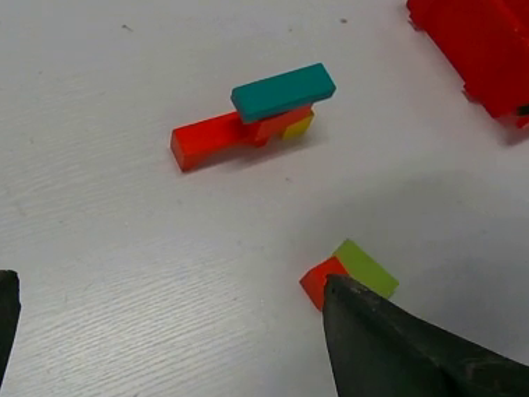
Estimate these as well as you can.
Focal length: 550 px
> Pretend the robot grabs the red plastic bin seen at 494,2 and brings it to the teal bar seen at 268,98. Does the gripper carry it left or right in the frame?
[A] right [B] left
[B] left
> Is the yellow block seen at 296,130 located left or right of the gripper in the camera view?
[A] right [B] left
[A] right
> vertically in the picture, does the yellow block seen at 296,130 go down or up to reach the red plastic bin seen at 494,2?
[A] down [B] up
[B] up
